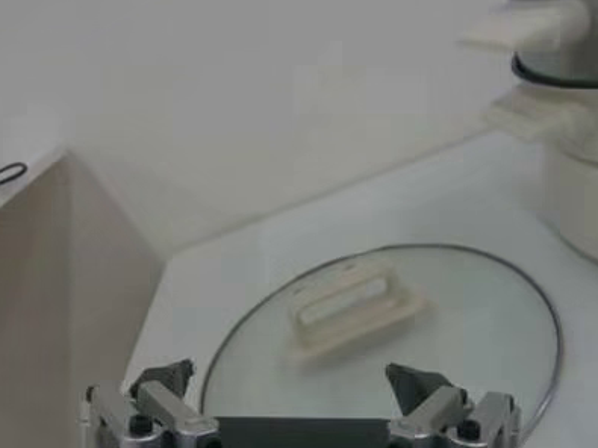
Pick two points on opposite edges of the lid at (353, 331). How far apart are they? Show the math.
Physical size ≈ 27.3 cm
Endpoints: (238, 325), (560, 343)
Apparent size = √((560 − 238)² + (343 − 325)²) = 323 px
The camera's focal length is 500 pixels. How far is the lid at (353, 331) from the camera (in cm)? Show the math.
Depth = focal length × physical size ÷ apparent size = 500 × 27.3 ÷ 323 = 42.3 cm
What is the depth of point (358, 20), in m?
0.599
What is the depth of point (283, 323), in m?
0.462
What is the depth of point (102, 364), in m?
0.826
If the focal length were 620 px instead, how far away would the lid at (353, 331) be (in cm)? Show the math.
Depth = focal length × physical size ÷ apparent size = 620 × 27.3 ÷ 323 = 52.4 cm
